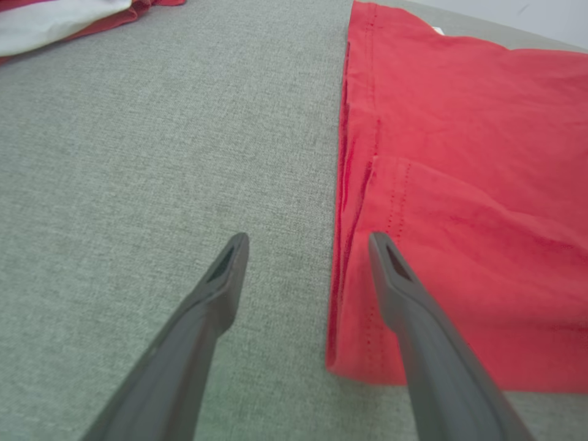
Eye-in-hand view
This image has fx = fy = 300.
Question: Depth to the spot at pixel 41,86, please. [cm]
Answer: Around 16.7 cm

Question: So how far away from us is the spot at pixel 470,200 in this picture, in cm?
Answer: Around 13.1 cm

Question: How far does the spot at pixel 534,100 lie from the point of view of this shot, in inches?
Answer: Around 7.3 in

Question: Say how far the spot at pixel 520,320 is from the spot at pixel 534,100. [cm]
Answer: Around 15.3 cm

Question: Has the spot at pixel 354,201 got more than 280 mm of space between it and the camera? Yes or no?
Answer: No

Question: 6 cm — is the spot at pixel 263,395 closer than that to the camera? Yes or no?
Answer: No

